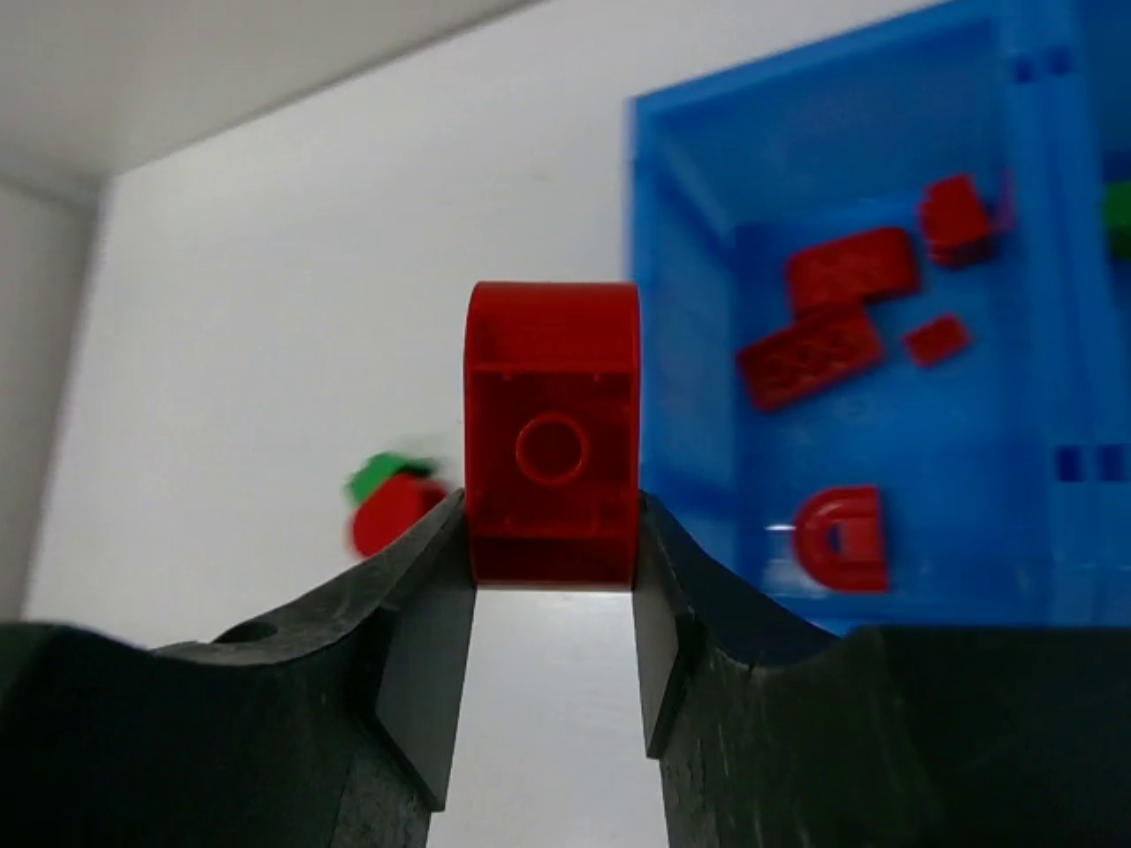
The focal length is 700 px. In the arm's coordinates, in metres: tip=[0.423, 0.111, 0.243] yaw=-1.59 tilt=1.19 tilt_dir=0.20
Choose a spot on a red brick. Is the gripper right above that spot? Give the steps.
Red brick: pixel (552, 426)
Where the gripper would land: (553, 507)
Gap right in the picture ≈ 0.013 m
Gap up in the picture ≈ 0.011 m
Picture right, in the arm's axes = (cos(yaw), sin(yaw)) = (cos(-1.59), sin(-1.59)) = (-0.019, -1.000)
Picture up, in the arm's axes = (-sin(yaw), cos(yaw)) = (1.000, -0.019)
Move = gap right × picture right + gap up × picture up = 0.013 × (-0.019, -1.000) + 0.011 × (1.000, -0.019) = (0.011, -0.013) m
New position = tip + move = (0.423, 0.111) + (0.011, -0.013) = (0.434, 0.098) m
Distance to move = √(0.011² + (-0.013)²) = 0.017 m
Lined up (within 0.02 m)? 0.017 < 0.02, so yes
